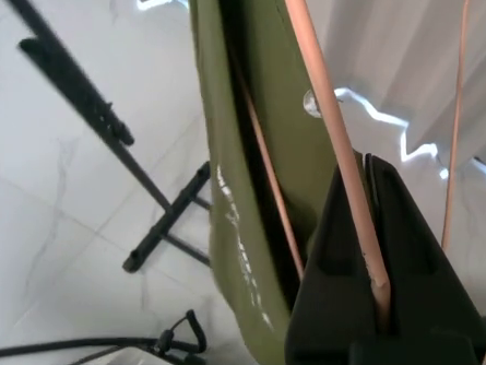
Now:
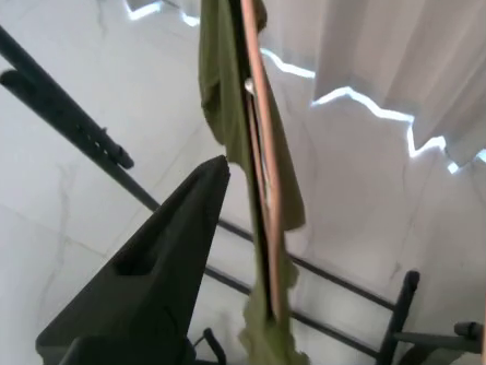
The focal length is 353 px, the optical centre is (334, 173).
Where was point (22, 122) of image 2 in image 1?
[27, 98]
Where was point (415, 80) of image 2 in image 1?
[411, 87]
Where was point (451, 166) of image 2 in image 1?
[443, 173]
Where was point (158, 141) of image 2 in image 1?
[159, 126]
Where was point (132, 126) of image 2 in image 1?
[135, 109]
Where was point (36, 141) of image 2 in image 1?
[40, 116]
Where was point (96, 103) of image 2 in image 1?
[101, 85]
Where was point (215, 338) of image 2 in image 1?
[197, 320]
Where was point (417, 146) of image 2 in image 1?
[409, 152]
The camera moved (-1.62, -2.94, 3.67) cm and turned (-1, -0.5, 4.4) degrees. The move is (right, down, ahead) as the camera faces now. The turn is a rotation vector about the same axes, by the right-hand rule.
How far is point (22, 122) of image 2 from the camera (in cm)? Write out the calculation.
Same point in image 1: (27, 98)
Lens distortion: too large to triangulate
Depth ≈ 113.2 cm
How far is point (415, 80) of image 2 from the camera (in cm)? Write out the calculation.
Same point in image 1: (411, 87)
Lens distortion: small
Without the rotation = (411, 87) rotated by (1, 0.5, -4.4) degrees = (407, 74)
Disparity in x = 407 - 415 = -8 px, too small to triangulate
Depth ≈ 115.3 cm
